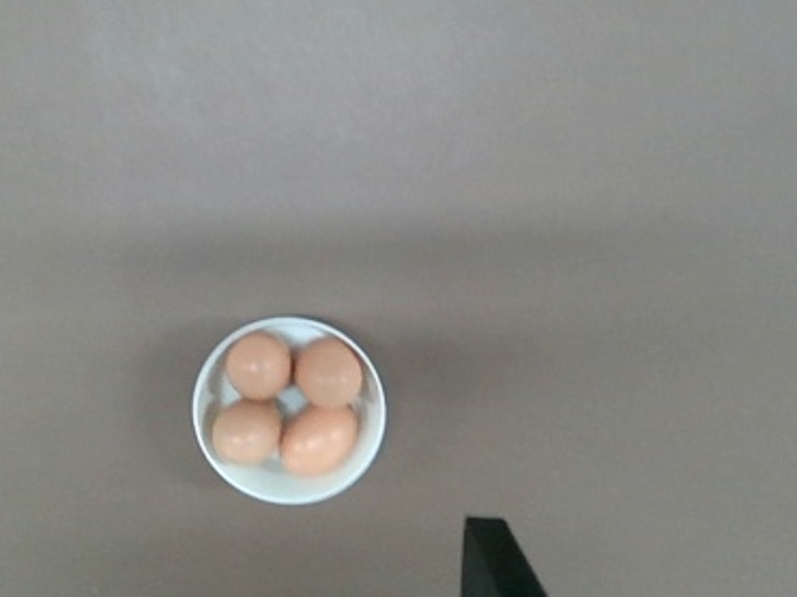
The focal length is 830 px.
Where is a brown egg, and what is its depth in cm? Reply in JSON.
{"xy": [321, 432], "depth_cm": 51.7}
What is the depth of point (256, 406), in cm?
52.1
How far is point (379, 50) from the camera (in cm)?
53.4
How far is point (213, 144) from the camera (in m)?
0.544
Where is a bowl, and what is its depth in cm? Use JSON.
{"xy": [267, 479], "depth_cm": 52.6}
